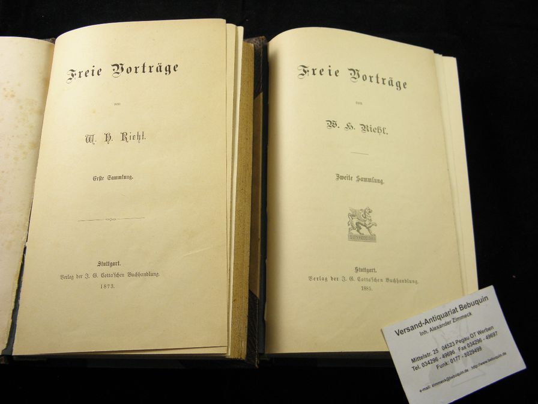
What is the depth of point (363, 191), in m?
0.365
